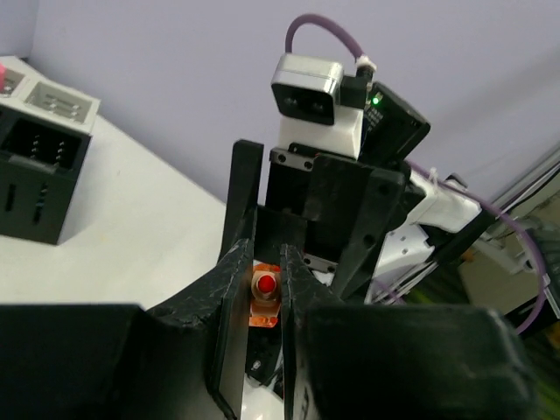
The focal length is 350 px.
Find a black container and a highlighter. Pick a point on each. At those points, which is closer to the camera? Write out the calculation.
Black container: pixel (35, 175), depth ≈ 40.3 cm
Highlighter: pixel (266, 293), depth ≈ 13.6 cm
Depths: 13.6 < 40.3
Closer: highlighter
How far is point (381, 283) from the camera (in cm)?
82.1
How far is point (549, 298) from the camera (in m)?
0.557
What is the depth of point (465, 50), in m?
0.570
